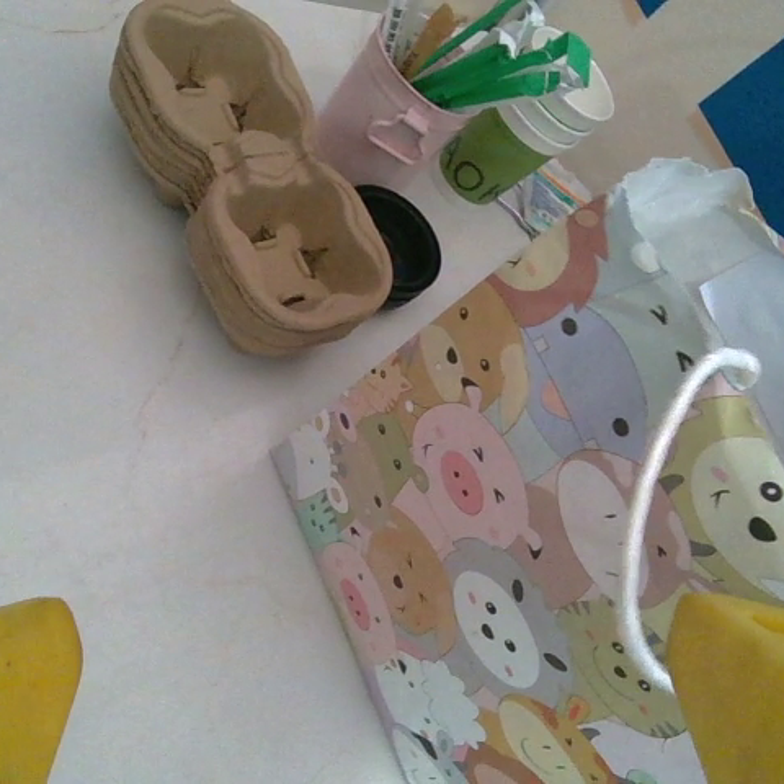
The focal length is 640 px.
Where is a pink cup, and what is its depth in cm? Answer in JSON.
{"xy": [381, 129], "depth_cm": 44.5}
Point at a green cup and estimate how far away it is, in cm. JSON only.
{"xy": [500, 147], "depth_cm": 52.2}
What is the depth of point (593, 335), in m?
0.202
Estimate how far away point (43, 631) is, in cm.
8.5
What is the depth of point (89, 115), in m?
0.417
